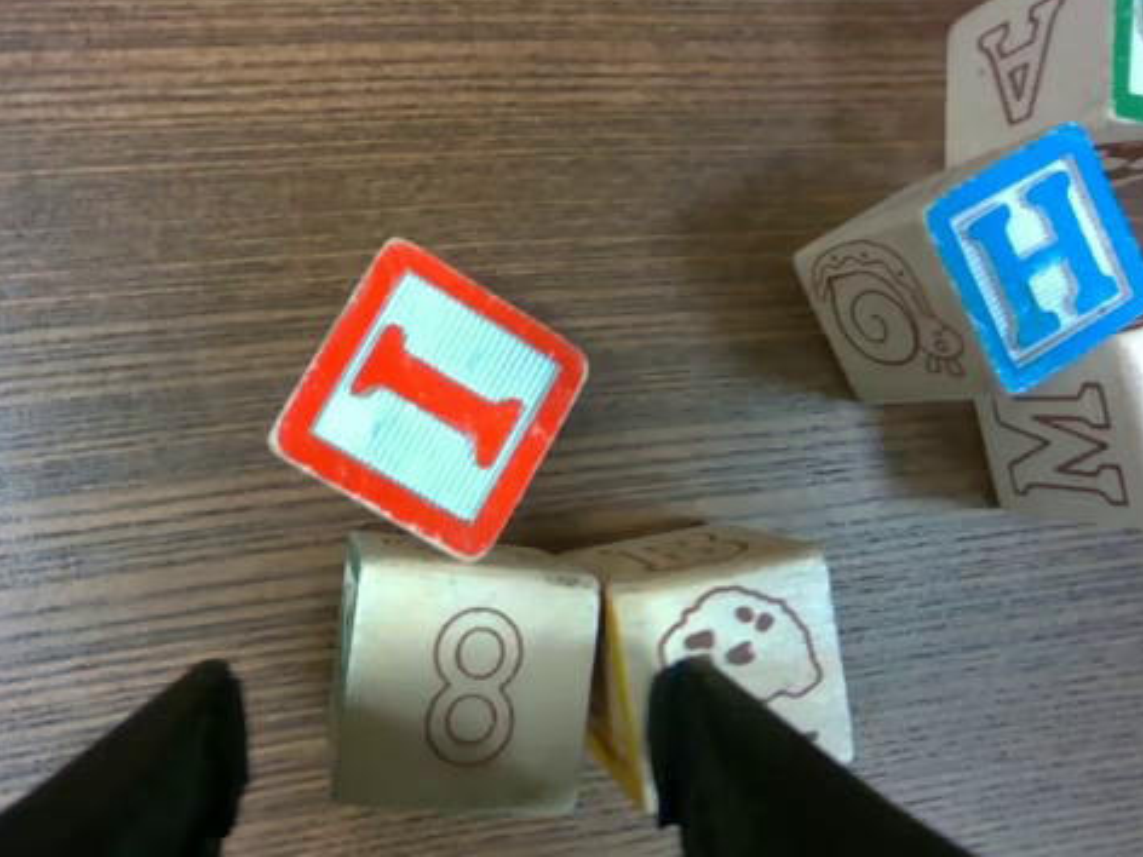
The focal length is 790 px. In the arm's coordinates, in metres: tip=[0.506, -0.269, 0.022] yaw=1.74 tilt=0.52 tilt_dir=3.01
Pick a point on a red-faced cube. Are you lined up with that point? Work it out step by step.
Red-faced cube: pixel (439, 388)
Going straight down, the gripper lands at: (453, 700)
Offset right in the picture ≈ -0.002 m
Offset up in the picture ≈ 0.038 m
Picture right, in the arm's axes = (cos(yaw), sin(yaw)) = (cos(1.74), sin(1.74)) = (-0.168, 0.986)
Picture up, in the arm's axes = (-sin(yaw), cos(yaw)) = (-0.986, -0.168)
Move = offset right × picture right + offset up × picture up = -0.002 × (-0.168, 0.986) + 0.038 × (-0.986, -0.168) = (-0.037, -0.008) m
New position = tip + move = (0.506, -0.269) + (-0.037, -0.008) = (0.469, -0.277) m
Distance to move = √((-0.037)² + (-0.008)²) = 0.038 m
Lined up (within 0.02 m)? 0.038 ≥ 0.02, so no
